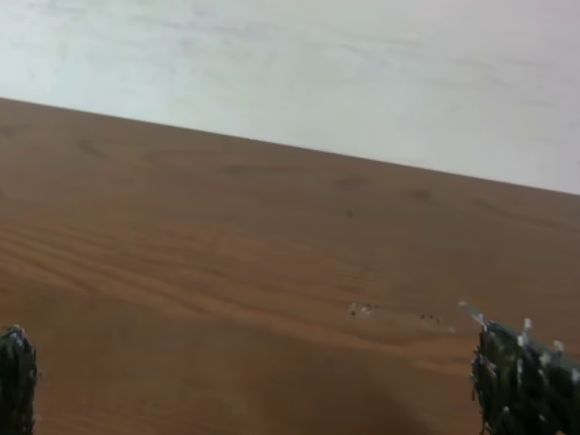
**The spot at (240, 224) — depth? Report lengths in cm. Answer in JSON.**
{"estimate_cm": 44.0}

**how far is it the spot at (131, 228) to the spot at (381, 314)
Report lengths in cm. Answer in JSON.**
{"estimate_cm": 23.5}

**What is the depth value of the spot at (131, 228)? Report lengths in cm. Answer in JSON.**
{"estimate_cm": 40.6}

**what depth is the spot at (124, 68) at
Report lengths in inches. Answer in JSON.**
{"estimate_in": 22.4}

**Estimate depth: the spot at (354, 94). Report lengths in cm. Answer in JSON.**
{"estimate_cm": 57.0}

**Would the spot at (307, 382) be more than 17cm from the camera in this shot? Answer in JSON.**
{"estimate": true}

